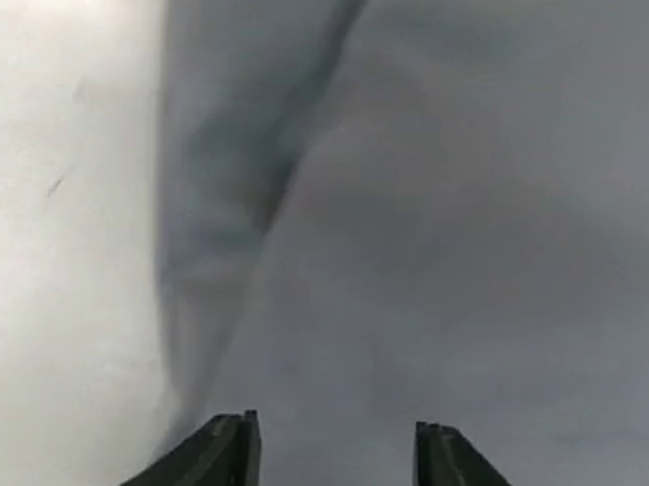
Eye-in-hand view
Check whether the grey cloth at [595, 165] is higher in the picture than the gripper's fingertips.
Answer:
Yes.
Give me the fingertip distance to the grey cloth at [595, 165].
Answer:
5.4 in.
